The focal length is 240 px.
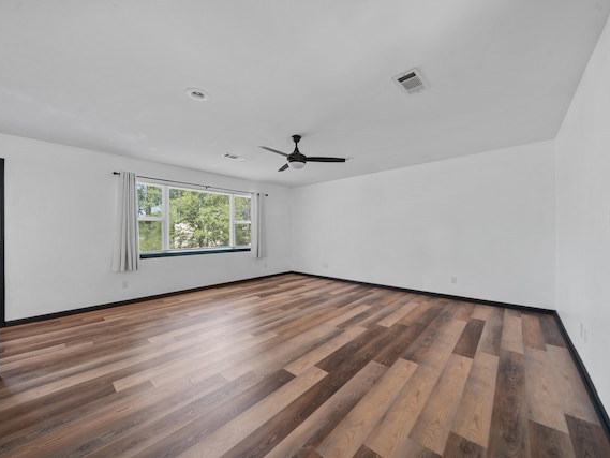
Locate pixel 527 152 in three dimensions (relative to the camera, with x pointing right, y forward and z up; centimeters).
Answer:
(323, 330, 110)

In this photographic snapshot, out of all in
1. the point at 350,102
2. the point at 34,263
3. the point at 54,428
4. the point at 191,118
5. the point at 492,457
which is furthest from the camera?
the point at 34,263

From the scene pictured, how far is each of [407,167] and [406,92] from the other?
2.68 metres

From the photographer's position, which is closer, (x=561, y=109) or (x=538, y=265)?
(x=561, y=109)

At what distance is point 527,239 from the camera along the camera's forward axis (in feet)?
10.9

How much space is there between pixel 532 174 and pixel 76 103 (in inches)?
217

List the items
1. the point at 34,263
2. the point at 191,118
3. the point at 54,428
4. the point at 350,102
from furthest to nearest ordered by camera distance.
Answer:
the point at 34,263 → the point at 191,118 → the point at 350,102 → the point at 54,428

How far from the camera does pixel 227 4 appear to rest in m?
1.37

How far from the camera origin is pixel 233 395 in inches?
71.1

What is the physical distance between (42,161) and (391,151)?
16.4ft

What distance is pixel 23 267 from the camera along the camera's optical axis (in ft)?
11.4

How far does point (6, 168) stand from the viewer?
338cm

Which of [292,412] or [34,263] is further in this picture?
[34,263]

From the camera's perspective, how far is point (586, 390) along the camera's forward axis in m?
1.63

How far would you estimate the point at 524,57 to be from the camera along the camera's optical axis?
5.40 ft

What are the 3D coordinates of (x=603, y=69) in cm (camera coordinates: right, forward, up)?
(192, 144, 103)

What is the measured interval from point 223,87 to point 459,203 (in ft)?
12.6

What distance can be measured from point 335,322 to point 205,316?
1.80 m

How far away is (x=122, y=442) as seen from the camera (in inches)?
57.1

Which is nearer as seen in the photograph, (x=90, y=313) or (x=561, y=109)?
(x=561, y=109)

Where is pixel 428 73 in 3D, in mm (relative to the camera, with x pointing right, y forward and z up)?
(987, 1870, 1232)

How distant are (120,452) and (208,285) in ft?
13.1

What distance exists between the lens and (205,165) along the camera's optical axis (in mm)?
4725
